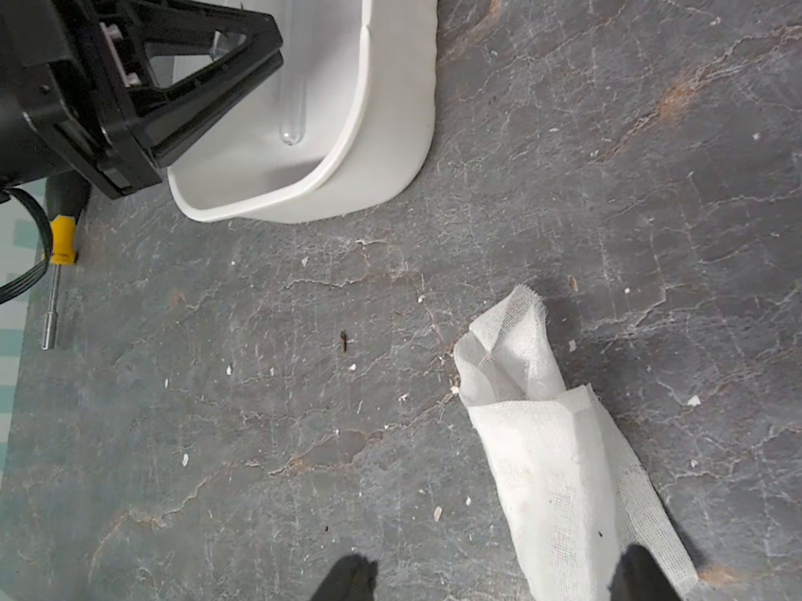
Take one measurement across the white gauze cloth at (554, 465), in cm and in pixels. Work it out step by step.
True span ≈ 5.3 cm
Edge pixels: (498, 495), (620, 432)
Apparent span = √((620 − 498)² + (495 − 432)²) = 137 px
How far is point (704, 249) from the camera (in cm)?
21.6
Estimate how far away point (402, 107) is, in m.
0.26
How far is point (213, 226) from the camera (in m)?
0.41
